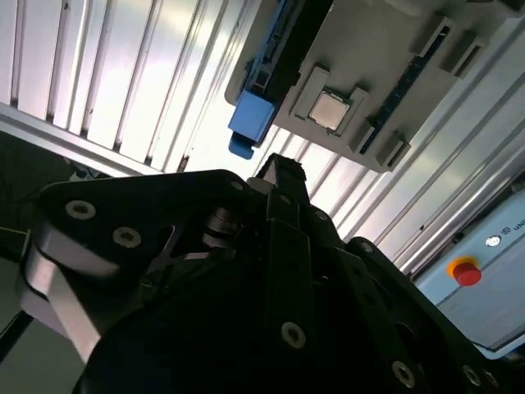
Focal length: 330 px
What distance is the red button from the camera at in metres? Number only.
0.394
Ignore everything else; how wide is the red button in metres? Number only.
0.031
